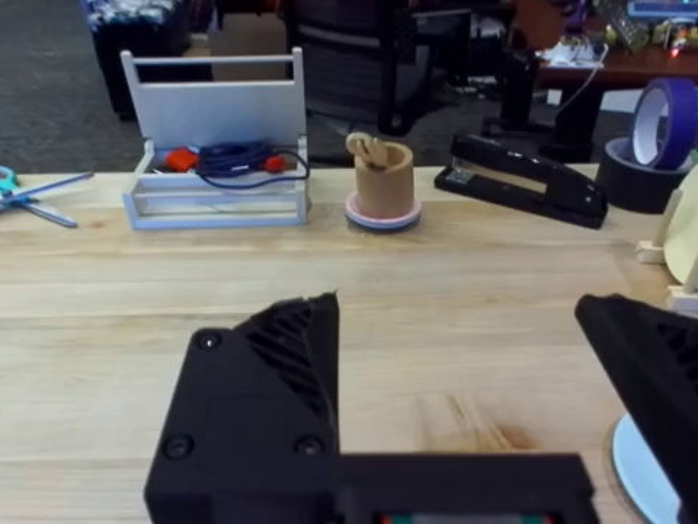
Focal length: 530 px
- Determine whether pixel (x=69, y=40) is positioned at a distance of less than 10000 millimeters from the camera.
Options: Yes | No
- Yes
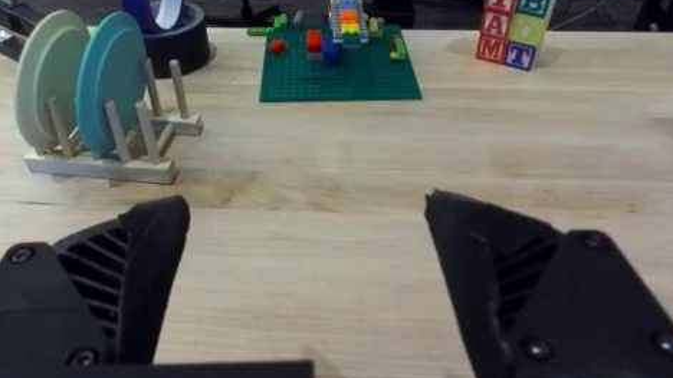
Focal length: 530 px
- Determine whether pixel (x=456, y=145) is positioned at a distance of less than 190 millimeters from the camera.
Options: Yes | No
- No
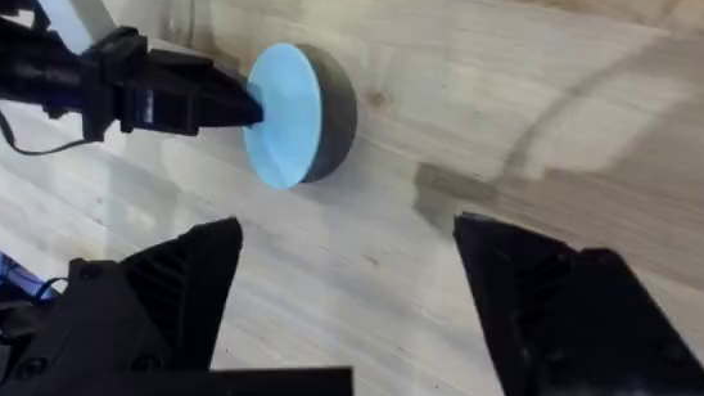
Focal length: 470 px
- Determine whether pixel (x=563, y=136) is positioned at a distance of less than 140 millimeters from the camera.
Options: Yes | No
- No
